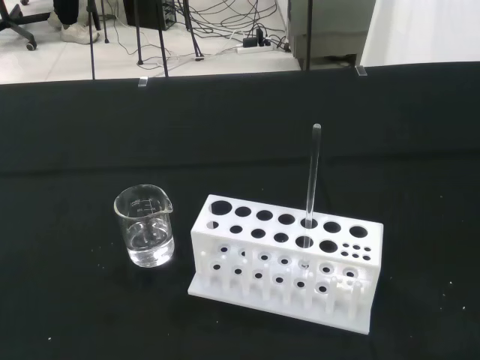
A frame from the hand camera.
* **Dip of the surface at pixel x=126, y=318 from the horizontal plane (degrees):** 0
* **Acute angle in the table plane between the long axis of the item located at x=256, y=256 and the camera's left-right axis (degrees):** 17
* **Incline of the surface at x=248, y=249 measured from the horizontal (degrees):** 88
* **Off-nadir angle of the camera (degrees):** 50
